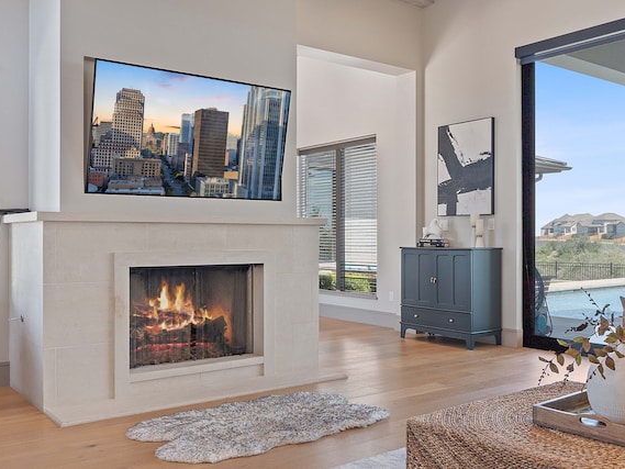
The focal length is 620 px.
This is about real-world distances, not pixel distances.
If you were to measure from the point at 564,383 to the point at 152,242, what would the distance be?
2592 millimetres

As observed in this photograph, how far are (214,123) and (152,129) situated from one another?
45cm

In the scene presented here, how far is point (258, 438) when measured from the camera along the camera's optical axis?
3079 mm

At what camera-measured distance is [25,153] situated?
440 cm

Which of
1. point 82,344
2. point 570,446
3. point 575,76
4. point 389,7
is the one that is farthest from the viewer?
point 389,7

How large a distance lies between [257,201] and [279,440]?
1979 mm

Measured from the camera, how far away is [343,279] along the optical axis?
25.8 feet

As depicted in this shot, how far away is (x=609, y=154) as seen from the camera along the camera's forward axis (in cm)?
515

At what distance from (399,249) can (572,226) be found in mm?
1994

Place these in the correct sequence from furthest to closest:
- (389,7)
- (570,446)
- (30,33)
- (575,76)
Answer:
(389,7), (575,76), (30,33), (570,446)

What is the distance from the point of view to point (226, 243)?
13.9 feet

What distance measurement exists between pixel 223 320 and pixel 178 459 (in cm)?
166

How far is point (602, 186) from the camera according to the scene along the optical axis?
5.19 m

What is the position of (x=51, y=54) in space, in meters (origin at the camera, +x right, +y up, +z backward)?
(-1.65, 1.14, -3.99)

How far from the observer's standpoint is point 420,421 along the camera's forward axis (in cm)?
212

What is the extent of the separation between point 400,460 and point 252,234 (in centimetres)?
206

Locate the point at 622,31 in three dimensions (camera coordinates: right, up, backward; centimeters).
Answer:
(253, 166, -503)

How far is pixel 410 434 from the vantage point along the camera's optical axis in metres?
2.14

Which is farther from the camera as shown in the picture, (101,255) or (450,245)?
(450,245)

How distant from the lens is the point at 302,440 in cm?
305

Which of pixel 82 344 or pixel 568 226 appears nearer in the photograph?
pixel 82 344

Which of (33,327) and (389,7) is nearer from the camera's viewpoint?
(33,327)

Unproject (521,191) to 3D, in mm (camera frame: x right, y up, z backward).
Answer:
(1948, 400, -5775)
